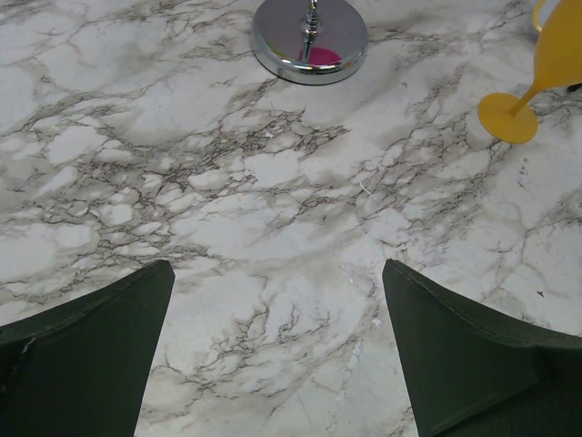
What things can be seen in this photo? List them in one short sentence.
A round silver base, a yellow goblet, part of another yellow object and two dark gripper fingers are in view over a marble-patterned surface.
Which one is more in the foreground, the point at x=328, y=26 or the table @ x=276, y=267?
The table @ x=276, y=267.
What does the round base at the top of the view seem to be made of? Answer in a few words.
Shiny, chrome-like metal
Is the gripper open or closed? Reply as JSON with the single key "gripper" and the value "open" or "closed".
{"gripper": "open"}
